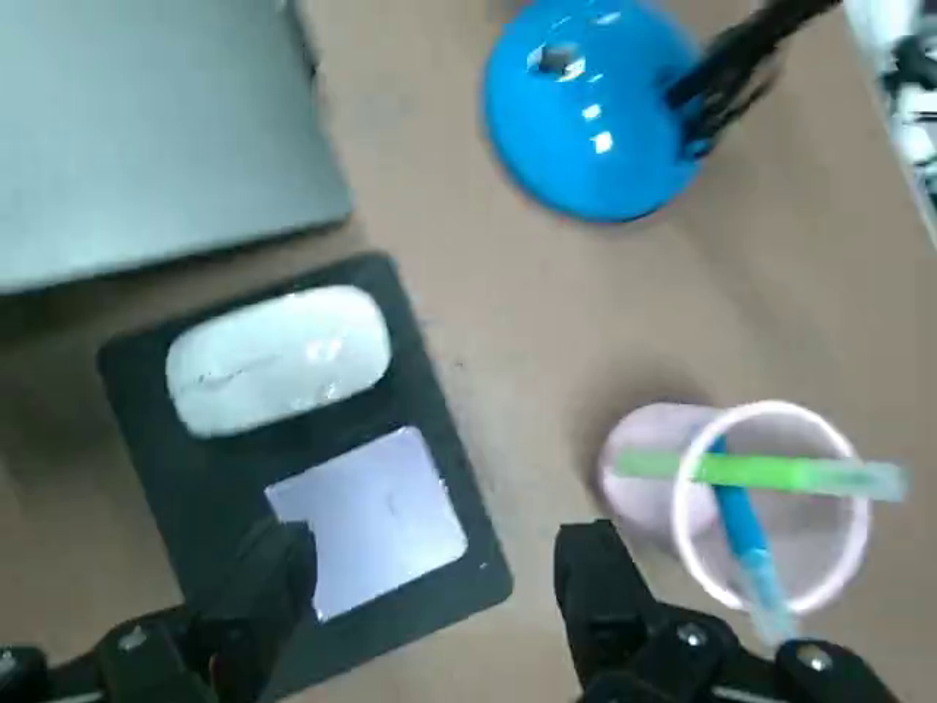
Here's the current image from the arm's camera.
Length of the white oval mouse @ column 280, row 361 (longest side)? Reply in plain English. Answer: End to end, the white oval mouse @ column 280, row 361 spans about 4.2 inches.
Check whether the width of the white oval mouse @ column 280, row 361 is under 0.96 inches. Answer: no
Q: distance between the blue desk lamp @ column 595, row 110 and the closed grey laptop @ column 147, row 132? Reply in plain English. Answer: Measured point to point, the blue desk lamp @ column 595, row 110 and the closed grey laptop @ column 147, row 132 are 8.6 inches apart.
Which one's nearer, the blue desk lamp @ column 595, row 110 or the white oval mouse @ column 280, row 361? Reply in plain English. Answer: From the camera's viewpoint, the closer of the blue desk lamp @ column 595, row 110 and the white oval mouse @ column 280, row 361 is the white oval mouse.
